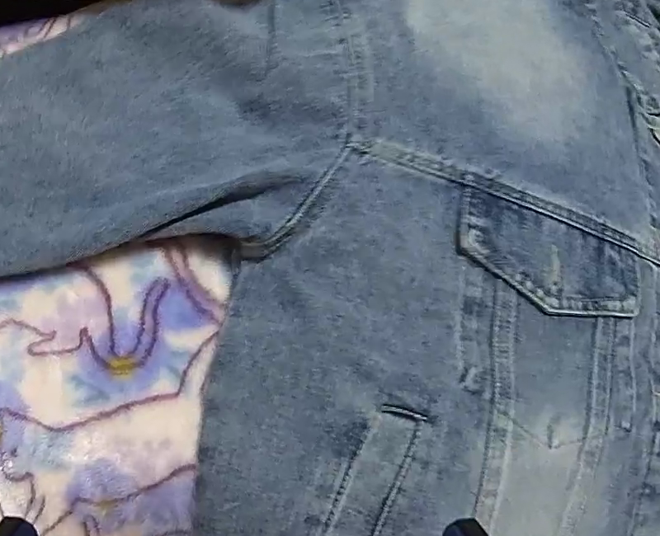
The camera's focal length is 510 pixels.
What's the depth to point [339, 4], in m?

~0.324m

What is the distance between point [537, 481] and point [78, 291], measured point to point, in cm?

~26.6cm

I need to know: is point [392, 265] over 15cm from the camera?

yep

